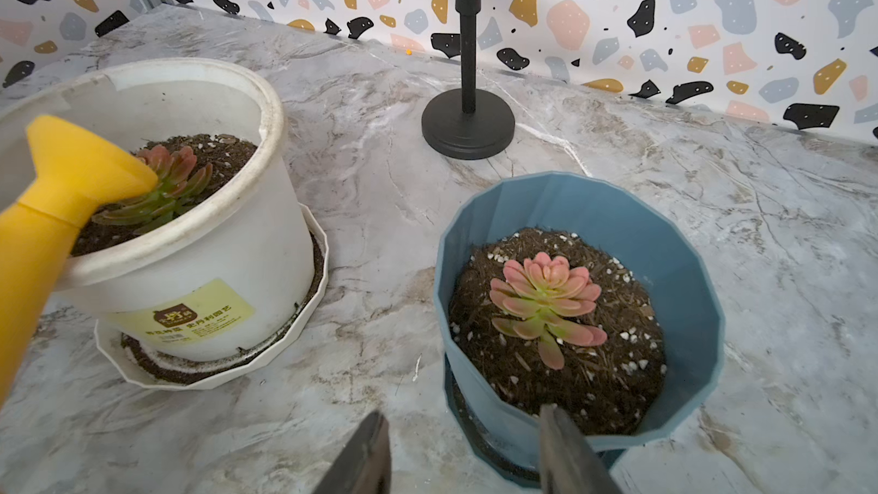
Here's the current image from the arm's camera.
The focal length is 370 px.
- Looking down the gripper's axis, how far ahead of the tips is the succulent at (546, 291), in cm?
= 10.3
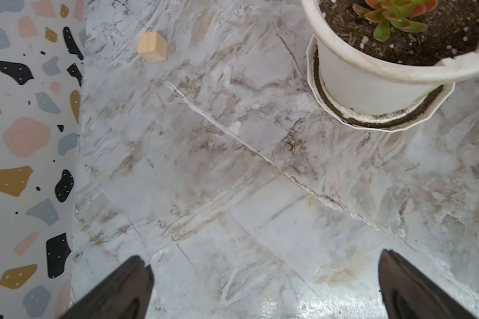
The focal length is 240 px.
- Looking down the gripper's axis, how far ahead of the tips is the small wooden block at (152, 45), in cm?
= 29.1
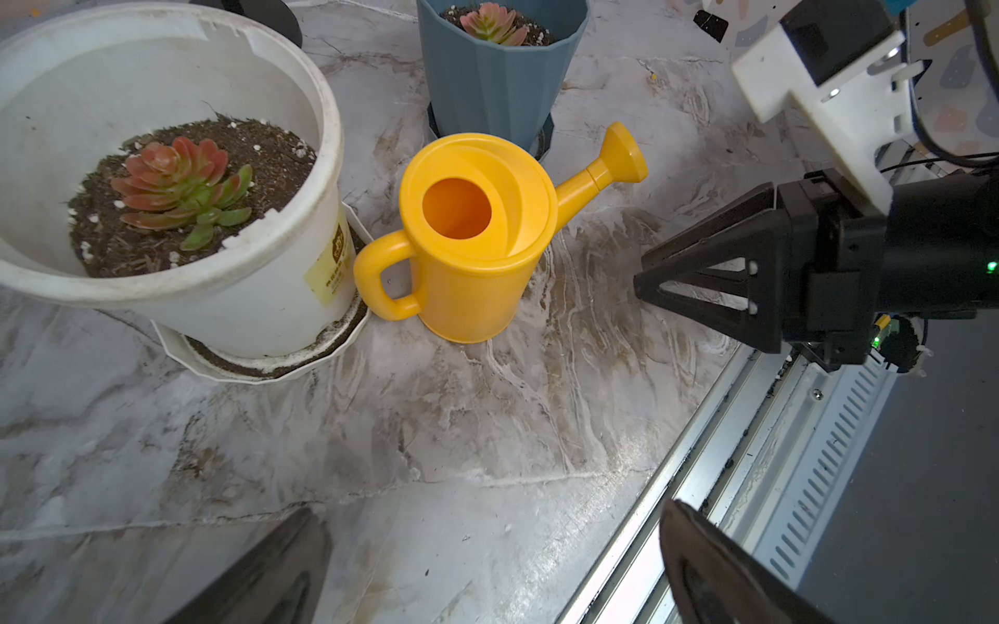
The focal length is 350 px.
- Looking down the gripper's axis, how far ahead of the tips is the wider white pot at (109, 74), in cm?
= 16.1
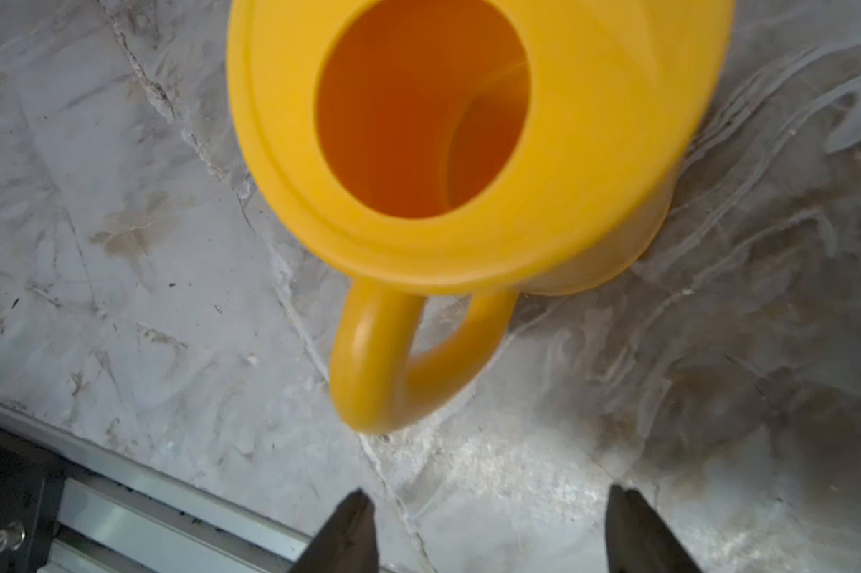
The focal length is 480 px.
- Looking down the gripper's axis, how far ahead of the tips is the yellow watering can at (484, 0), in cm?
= 2.9
